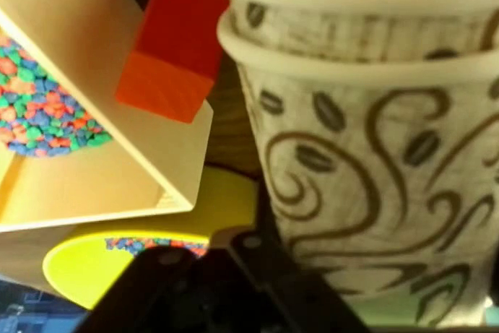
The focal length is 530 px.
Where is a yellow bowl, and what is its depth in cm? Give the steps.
Position in the image: (87, 260)
Edge pixels: (51, 284), (253, 181)
Size in the image = √((253 − 51)² + (284 − 181)²) = 227 px
Physical size ≈ 14.1 cm
Depth = focal length × physical size / size in the image = 530 × 14.1 / 227 = 32.9 cm
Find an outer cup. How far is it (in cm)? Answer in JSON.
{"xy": [389, 137], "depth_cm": 10.0}
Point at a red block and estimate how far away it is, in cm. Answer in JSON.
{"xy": [167, 79], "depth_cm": 17.8}
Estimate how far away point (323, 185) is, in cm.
11.1
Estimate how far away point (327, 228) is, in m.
0.12
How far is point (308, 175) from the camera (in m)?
0.11
